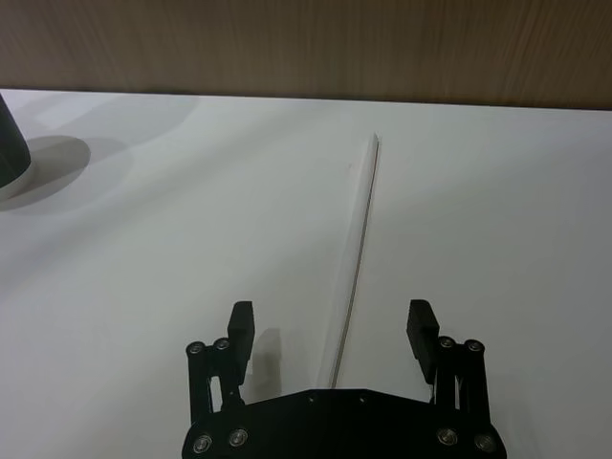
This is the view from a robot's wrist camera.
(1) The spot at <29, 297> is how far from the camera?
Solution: About 21.4 centimetres.
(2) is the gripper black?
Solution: yes, it's black
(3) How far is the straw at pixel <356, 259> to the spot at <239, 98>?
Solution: About 21.4 centimetres.
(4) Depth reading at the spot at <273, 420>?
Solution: About 10.8 centimetres.
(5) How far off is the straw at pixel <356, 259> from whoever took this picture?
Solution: About 22.5 centimetres.
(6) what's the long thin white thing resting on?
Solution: a white surface
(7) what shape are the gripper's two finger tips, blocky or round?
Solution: They're blocky, with angular edges.
